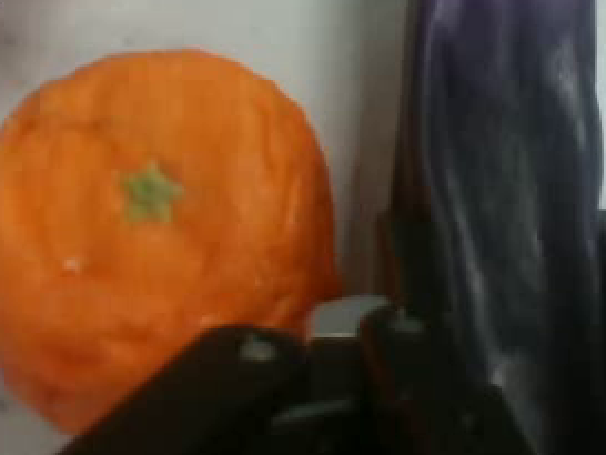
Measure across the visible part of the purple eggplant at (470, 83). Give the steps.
Actual size: about 2.5 cm
Opposite edges: (404, 88), (592, 75)
Apparent size = sqrt((592 - 404)^2 + (88 - 75)^2) = 188 px
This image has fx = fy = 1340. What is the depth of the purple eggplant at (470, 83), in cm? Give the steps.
Distance = focal length * actual size / apparent size = 1340 * 2.5 / 188 = 17.8 cm
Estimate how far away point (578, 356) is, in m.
0.161
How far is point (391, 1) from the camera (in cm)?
24.7
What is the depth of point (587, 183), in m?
0.172
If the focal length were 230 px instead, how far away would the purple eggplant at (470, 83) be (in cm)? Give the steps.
Distance = focal length * actual size / apparent size = 230 * 2.5 / 188 = 3.1 cm
